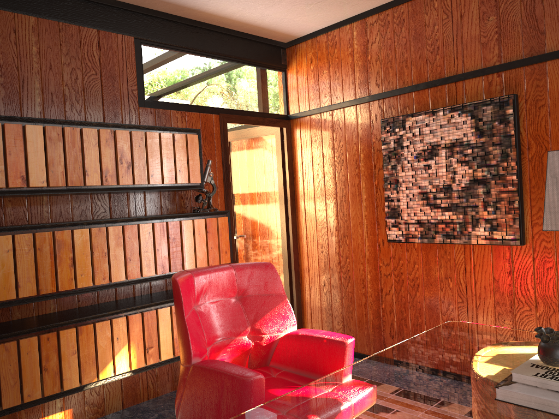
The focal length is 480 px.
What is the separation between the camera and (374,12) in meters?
3.44

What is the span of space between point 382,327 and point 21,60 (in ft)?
9.54

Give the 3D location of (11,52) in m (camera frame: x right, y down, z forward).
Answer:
(-1.47, -0.86, 2.65)

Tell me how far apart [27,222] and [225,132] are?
5.00 ft

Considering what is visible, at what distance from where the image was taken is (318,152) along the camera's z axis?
3921mm

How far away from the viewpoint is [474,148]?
294 cm

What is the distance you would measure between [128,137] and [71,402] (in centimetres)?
158

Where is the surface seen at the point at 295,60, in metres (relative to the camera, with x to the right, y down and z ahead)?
(0.13, -1.24, 4.05)

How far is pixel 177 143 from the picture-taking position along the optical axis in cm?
300

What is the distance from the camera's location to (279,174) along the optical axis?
4165 millimetres

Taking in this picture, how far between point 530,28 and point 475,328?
5.71 ft

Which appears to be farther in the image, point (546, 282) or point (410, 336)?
point (410, 336)

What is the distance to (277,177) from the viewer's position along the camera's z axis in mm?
4194

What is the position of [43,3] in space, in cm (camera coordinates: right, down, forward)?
(-135, -118, 278)

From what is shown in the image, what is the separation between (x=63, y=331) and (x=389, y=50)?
2718 mm

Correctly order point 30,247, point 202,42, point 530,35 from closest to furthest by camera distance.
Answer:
point 30,247, point 530,35, point 202,42

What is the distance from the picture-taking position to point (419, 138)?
125 inches

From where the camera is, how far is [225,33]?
144 inches

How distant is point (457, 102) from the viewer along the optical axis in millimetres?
3058

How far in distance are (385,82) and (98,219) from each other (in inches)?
83.9

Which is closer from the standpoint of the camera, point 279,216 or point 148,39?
point 148,39

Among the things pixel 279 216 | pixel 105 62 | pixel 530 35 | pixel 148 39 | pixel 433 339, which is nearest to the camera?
pixel 433 339

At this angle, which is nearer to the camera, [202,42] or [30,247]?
[30,247]
